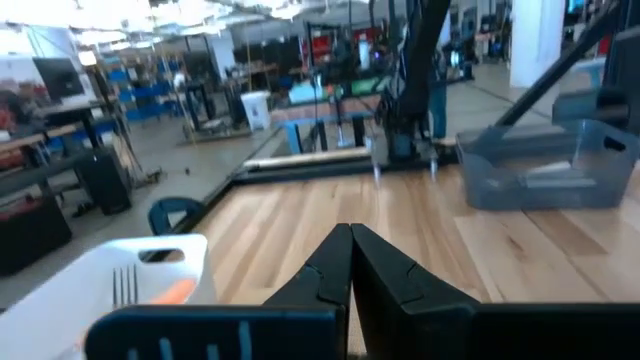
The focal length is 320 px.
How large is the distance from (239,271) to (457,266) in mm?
259

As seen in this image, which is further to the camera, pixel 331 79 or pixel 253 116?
pixel 253 116

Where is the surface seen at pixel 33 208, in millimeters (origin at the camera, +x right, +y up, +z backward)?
(-2296, -204, -2548)

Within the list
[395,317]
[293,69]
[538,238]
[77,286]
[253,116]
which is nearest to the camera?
[395,317]

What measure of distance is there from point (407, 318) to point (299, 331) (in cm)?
2.8

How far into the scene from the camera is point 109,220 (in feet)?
10.052

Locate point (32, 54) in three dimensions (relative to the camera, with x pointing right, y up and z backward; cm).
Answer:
(-319.3, 141.5, -353.7)

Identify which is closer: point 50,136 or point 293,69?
point 50,136

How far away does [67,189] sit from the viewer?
3.463 m

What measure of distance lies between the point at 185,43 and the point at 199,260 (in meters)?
4.853

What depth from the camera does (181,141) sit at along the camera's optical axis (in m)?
4.862

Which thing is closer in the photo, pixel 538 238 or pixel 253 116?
pixel 538 238

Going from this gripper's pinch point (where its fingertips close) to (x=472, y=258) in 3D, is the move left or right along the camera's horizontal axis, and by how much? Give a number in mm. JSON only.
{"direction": "right", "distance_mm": 157}

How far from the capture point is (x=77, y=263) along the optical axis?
1.069 feet

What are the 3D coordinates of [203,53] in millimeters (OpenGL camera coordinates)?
(-1633, 1780, -4434)

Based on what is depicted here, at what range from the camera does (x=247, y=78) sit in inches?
177.73

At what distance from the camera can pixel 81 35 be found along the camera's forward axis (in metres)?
4.154

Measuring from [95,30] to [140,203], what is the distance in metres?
2.650

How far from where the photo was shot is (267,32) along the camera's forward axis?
4.220 meters

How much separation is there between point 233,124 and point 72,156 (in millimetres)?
2089

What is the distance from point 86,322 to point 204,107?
15.857 ft

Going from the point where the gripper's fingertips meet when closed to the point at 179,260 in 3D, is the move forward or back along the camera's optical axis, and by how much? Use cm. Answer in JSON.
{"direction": "forward", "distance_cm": 24.1}

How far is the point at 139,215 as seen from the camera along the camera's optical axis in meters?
3.043

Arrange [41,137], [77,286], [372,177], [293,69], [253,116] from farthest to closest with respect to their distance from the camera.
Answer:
[253,116] → [293,69] → [41,137] → [372,177] → [77,286]

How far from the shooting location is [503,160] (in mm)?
571

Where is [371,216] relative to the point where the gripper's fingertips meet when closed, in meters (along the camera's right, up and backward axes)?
(0.064, -0.031, -0.379)

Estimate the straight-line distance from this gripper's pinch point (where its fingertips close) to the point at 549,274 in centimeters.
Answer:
30.6
